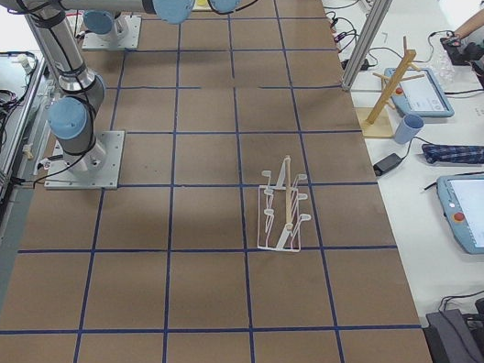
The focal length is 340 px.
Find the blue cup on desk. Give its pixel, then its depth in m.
(411, 124), 1.310 m
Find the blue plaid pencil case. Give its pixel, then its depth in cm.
(433, 152), 130.4 cm
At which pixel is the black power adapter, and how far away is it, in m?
(394, 159), 1.301 m
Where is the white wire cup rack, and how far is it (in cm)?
(277, 222), 110.3 cm
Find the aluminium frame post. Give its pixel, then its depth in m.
(379, 8), 1.109 m
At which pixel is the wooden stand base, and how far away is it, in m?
(377, 120), 1.393 m
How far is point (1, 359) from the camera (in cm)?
90.8
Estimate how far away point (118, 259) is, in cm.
105.1
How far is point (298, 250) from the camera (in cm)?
105.7
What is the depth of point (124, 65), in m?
1.50
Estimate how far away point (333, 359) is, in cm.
90.6
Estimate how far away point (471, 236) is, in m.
1.13
